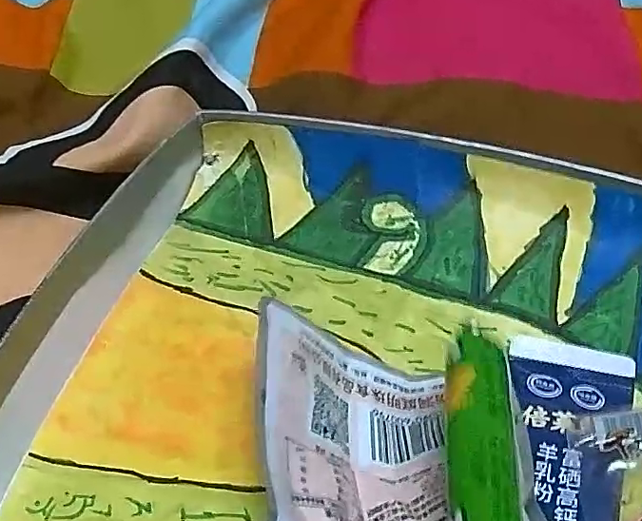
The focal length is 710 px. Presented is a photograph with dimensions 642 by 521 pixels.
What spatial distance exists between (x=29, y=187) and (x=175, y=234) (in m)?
0.065

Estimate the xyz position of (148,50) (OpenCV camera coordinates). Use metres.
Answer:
(-0.085, -0.101, 0.321)

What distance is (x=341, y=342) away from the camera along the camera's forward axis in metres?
0.222

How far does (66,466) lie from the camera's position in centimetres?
21.4

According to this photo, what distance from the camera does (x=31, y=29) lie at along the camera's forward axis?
321mm

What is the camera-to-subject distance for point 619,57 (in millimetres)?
329

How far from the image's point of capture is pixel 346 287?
0.869 feet

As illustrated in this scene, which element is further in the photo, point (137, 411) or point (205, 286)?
point (205, 286)

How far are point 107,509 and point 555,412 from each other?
14.5cm

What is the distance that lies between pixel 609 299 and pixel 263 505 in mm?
150

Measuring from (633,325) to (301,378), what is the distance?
130 mm

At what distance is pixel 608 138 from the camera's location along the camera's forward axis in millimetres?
307

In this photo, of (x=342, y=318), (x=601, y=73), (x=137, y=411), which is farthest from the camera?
(x=601, y=73)

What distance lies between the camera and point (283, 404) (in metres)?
0.187

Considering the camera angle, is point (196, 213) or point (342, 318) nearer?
point (342, 318)

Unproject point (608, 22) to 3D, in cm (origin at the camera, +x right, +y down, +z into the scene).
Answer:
(14.3, -13.2, 33.9)

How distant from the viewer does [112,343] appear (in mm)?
251

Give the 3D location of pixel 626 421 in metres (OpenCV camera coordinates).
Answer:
(0.091, 0.047, 0.193)

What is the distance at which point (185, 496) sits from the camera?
20.4cm

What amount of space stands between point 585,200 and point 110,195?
0.193 meters

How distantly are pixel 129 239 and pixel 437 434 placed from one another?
0.468ft

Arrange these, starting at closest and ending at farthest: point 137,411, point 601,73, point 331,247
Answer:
point 137,411 → point 331,247 → point 601,73

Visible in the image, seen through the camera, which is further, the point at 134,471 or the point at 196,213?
the point at 196,213
